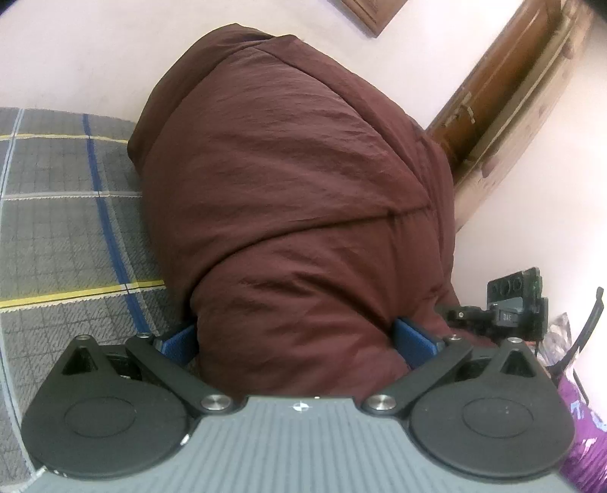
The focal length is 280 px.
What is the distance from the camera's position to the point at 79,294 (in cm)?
14.3

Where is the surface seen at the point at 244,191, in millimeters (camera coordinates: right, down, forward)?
(-27, -29, 130)

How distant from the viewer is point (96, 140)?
0.25m

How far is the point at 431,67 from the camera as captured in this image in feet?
2.02

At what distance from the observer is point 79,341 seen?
0.07 m

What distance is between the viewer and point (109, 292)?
6.31 inches

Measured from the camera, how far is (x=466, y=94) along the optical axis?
31.31 inches

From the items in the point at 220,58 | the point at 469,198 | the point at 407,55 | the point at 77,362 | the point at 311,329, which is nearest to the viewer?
the point at 77,362

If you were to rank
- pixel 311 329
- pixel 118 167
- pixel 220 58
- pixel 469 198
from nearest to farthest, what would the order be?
pixel 311 329 < pixel 220 58 < pixel 118 167 < pixel 469 198

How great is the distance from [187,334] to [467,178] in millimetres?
1405

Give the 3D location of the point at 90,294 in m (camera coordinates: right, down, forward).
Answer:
(-0.141, 0.027, 0.149)

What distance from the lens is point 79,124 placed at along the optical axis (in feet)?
0.82

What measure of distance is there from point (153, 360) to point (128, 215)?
18.8 cm

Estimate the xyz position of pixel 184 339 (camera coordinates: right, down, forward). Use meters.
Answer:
(-0.051, 0.037, 0.111)

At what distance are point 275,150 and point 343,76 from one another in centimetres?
9.1

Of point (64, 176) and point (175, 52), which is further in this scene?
point (175, 52)

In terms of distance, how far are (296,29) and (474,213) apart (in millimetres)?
1417

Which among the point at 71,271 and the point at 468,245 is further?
the point at 468,245

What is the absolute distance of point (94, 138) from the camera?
0.823ft

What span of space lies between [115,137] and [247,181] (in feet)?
0.91

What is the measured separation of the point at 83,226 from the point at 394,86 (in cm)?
73.3

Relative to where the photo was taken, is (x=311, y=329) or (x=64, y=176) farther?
(x=64, y=176)

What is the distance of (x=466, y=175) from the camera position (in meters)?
1.15
